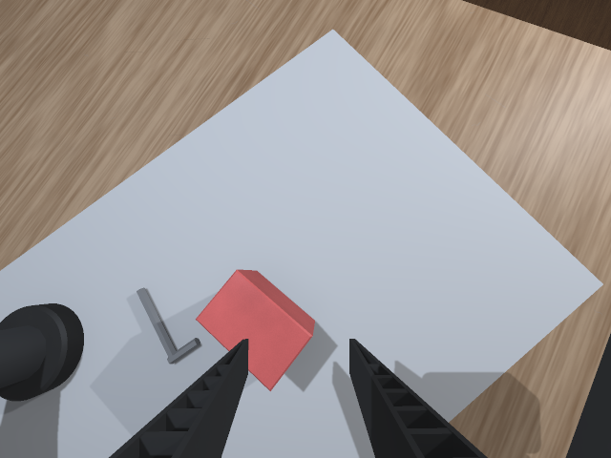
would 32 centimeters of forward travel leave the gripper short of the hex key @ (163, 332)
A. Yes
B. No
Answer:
B
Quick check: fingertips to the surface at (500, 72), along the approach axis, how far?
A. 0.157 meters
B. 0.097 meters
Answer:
A
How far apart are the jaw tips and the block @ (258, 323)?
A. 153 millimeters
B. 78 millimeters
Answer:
B
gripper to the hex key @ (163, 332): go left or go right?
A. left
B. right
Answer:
A
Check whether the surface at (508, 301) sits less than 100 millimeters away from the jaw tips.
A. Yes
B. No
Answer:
B
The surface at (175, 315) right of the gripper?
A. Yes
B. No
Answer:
B
